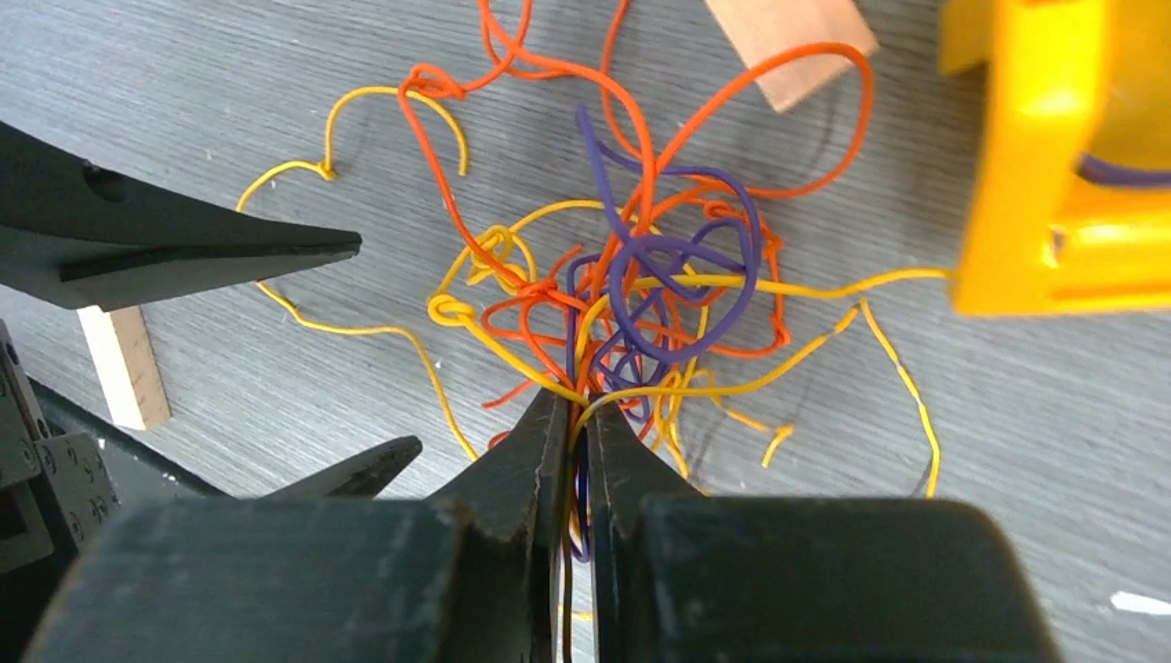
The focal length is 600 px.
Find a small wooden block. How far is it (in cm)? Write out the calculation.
Location: (115, 330)
Edge pixels: (98, 374), (153, 358)
Apparent span = √((153 - 98)² + (374 - 358)²) = 57 px
Actual span ≈ 2.8 cm
Distance from the camera = focal length × actual span / apparent span = 600 × 2.8 / 57 = 29.5 cm
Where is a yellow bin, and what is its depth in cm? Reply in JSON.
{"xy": [1066, 238], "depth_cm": 10.0}
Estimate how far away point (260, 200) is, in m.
0.235
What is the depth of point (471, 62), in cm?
18.2
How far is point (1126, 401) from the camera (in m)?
0.144
